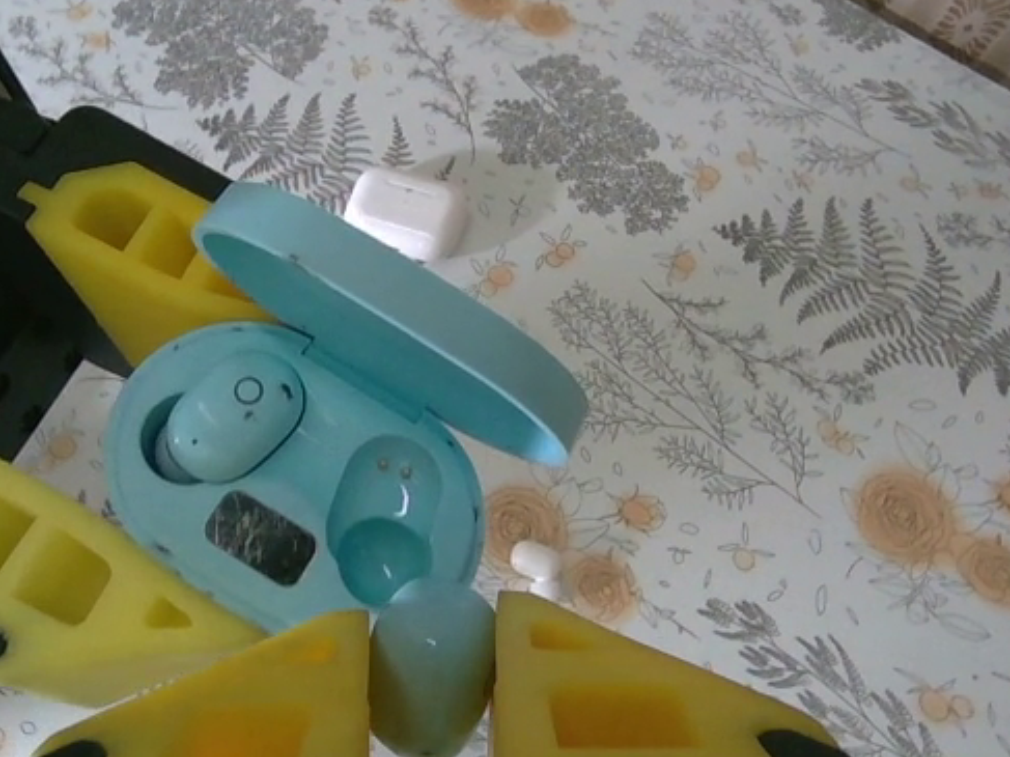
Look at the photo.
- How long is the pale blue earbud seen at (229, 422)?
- About 0.9 inches
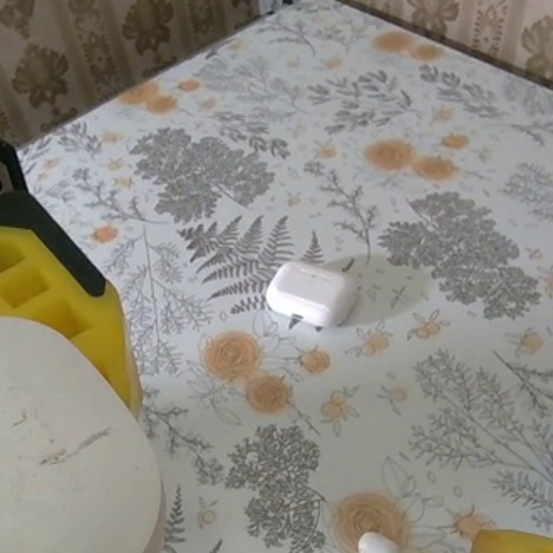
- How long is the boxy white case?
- About 2.3 inches
